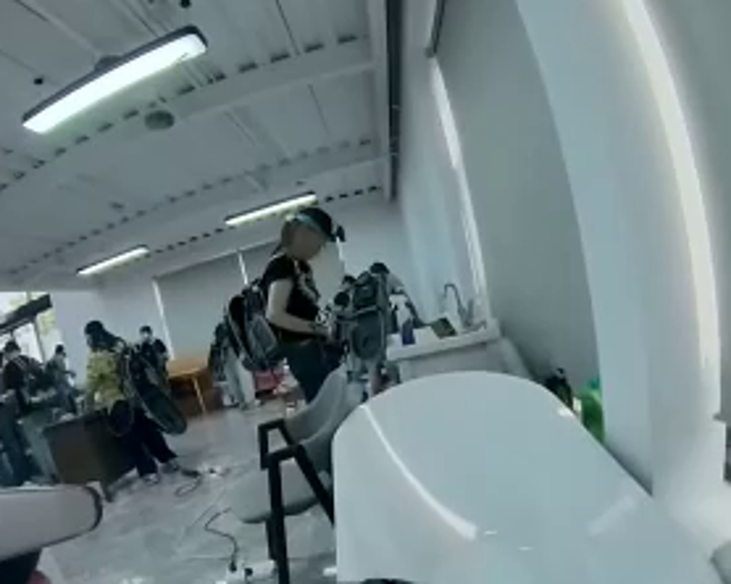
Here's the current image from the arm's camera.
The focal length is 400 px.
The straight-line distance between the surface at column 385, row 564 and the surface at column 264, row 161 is 4.15 meters.
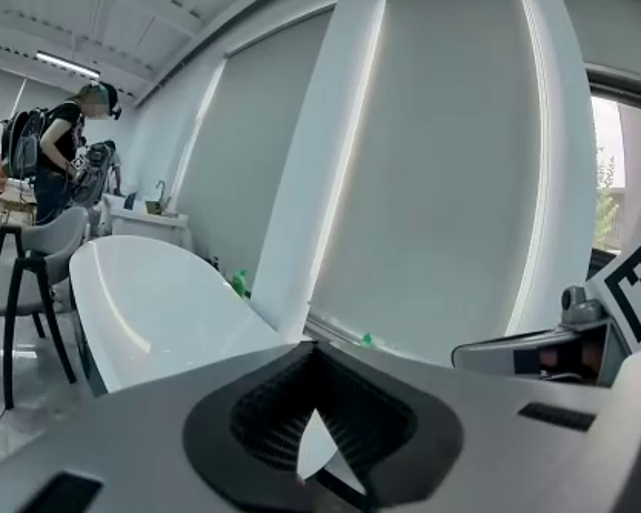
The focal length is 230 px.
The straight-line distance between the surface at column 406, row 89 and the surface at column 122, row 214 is 1.67 meters.
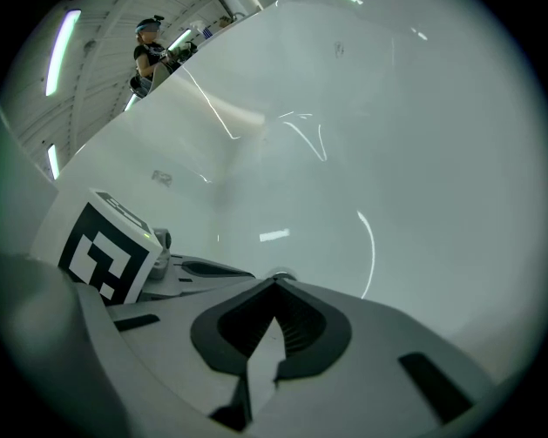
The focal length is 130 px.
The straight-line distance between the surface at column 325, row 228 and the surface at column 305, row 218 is 0.05 meters.
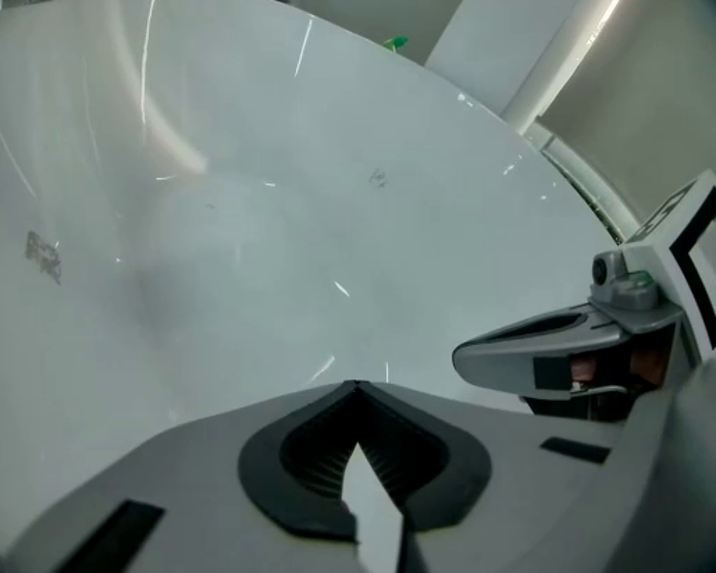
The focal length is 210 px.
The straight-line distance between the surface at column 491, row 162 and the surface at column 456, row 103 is 0.12 meters.
